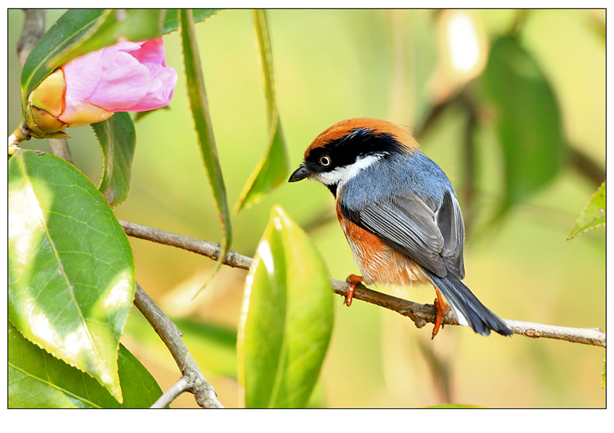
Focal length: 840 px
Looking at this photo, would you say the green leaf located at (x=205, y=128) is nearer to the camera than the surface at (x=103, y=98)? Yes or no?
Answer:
yes
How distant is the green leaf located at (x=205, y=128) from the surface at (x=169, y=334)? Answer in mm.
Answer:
98
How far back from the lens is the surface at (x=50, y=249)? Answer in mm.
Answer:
312
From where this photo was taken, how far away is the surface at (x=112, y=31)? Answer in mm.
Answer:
249
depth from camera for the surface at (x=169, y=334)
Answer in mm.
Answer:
326
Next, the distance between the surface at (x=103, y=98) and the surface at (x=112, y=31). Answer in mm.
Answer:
66
